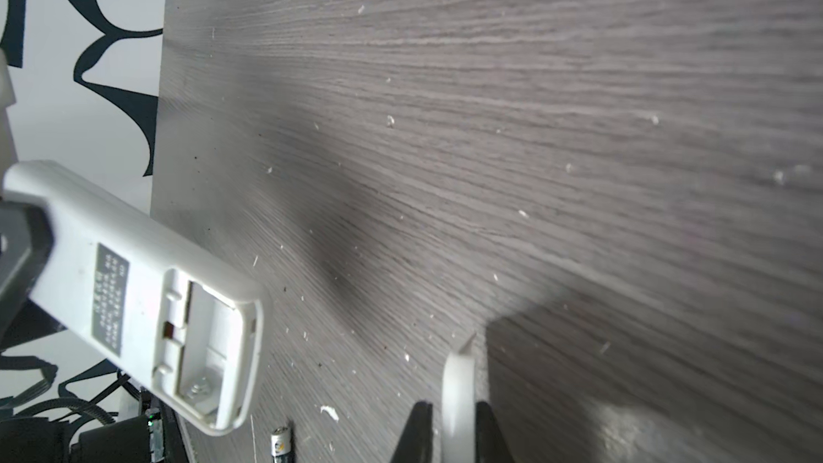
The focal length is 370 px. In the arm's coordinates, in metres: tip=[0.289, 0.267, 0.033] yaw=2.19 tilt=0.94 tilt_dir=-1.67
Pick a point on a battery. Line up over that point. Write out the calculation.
Battery: pixel (283, 434)
Going straight down, the gripper lands at: (493, 399)
Offset right in the image: about -0.136 m
Offset up in the image: about -0.050 m
Image right, in the arm's axes = (cos(yaw), sin(yaw)) = (cos(2.19), sin(2.19)) = (-0.580, 0.814)
Image up, in the arm's axes = (-sin(yaw), cos(yaw)) = (-0.814, -0.580)
Move = offset right * image right + offset up * image up = -0.136 * (-0.580, 0.814) + (-0.050) * (-0.814, -0.580) = (0.120, -0.082) m
Goal = tip + move = (0.289, 0.267) + (0.120, -0.082) = (0.409, 0.185) m
Distance to move = sqrt(0.120^2 + (-0.082)^2) = 0.145 m
Lined up before the move (within 0.02 m)? 0.145 >= 0.02, so no
